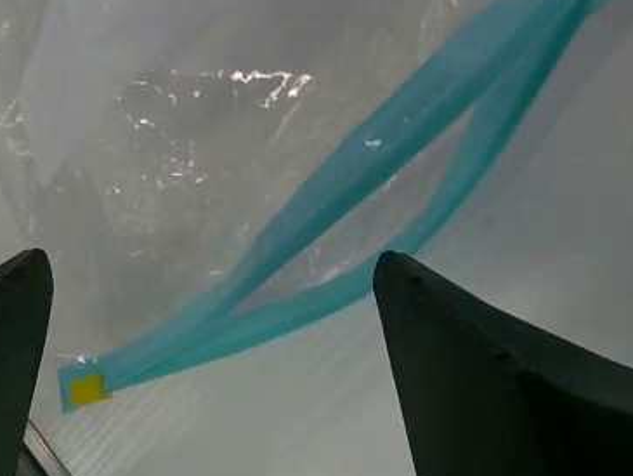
1. What margin of depth does the surface at (113, 157) have over the surface at (590, 4)? Use centimeters.
approximately 6.2 cm
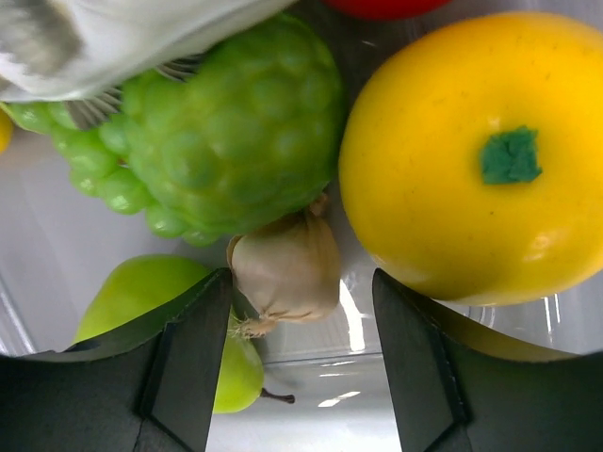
2. What margin of depth does the surface at (303, 47) have over the surface at (437, 143)? Use centimeters.
approximately 2.2 cm
